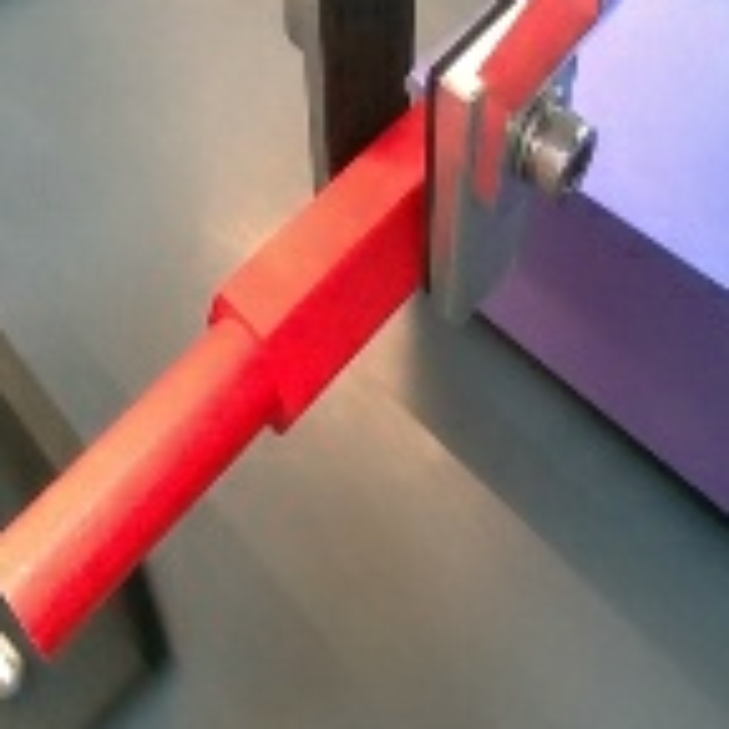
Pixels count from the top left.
Given the spot at (508, 610) and the spot at (88, 159), return the one closer to the camera.
Answer: spot at (508, 610)
How far from the spot at (615, 685) is the spot at (508, 610)? In meters, please. A rough figure will do. Leave out the unit.
Answer: 0.03
Distance of the spot at (361, 255) from the lens? In meters, please. A rough figure will do. Leave out the unit.
Answer: 0.14
i need the depth for the spot at (665, 68)
In meters, please. A rough figure will do. Leave out the unit.
Answer: 0.22
At what distance from the camera does the spot at (630, 205) appear? In meters, please. A rough figure will do. Leave out the unit.
Answer: 0.19
i need the depth for the spot at (615, 685)
In meters, please. A rough figure will do. Leave out the unit.
Answer: 0.19
What's the depth to the spot at (422, 189)? In meters, please. A rough figure will do. Leave out the unit.
Answer: 0.14
Roughly how far is the spot at (665, 68) from the spot at (88, 159) in the actual scene? In meters, please. A rough figure will do. Leave out the unit.
Answer: 0.20
